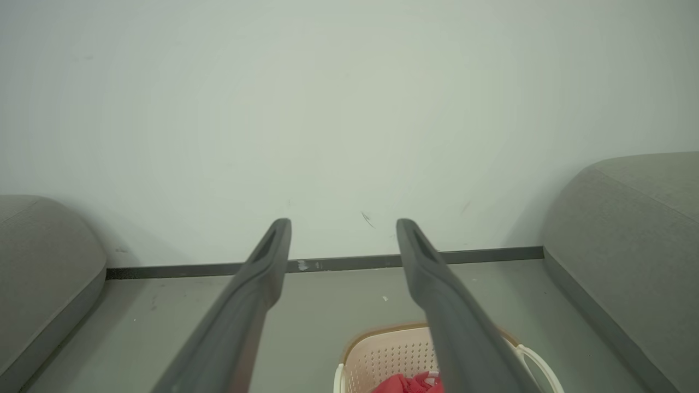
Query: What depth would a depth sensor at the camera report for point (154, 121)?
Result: 22.7 inches.
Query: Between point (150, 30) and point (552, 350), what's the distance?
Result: 40.1 inches.
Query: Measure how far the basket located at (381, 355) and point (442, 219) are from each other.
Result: 14.8 inches.
